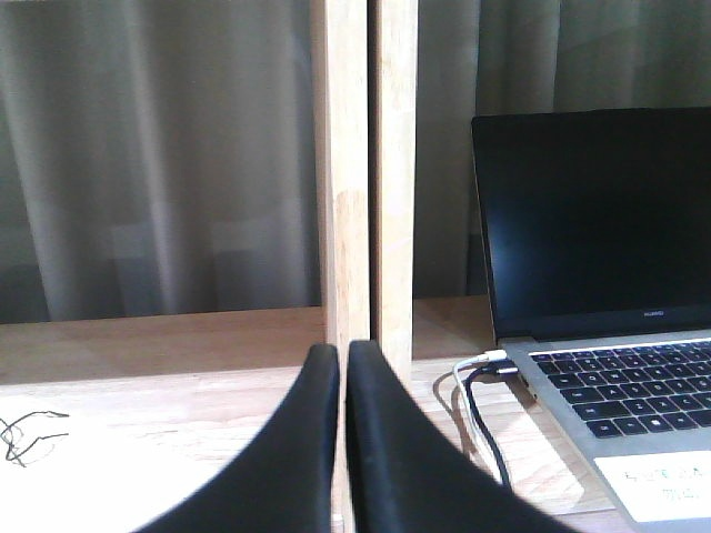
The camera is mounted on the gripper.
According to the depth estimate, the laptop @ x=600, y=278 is 514 mm from the camera.
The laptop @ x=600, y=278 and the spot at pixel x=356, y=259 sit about 330 mm from each other.
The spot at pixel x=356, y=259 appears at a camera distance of 281 mm.
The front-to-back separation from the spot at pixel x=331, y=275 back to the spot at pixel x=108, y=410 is 135 mm.
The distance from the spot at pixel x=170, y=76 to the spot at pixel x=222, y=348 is 291 mm.
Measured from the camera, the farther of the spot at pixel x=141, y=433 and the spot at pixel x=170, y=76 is the spot at pixel x=170, y=76.
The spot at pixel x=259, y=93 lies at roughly 599 mm from the camera.
